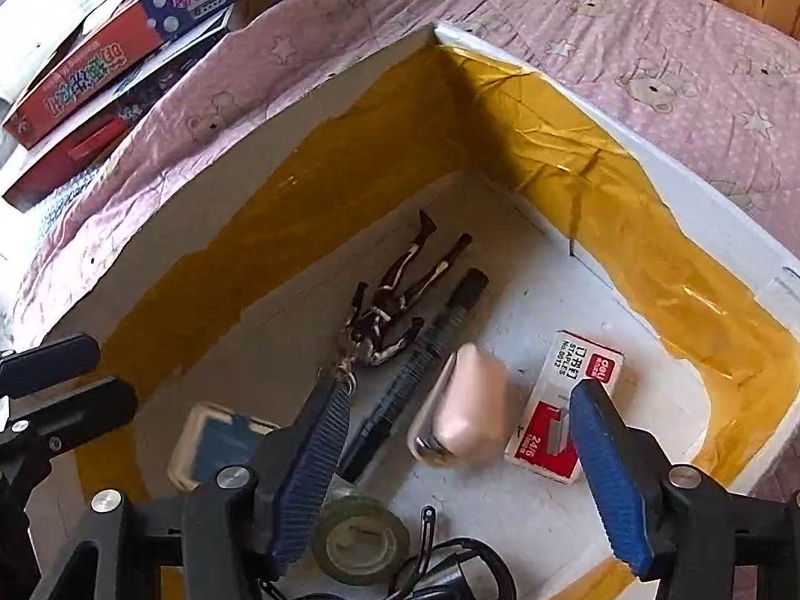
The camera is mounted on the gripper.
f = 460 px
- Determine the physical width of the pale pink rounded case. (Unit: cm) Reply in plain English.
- Close to 4.5 centimeters.
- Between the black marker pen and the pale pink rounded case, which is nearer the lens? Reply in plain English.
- Looks like the pale pink rounded case.
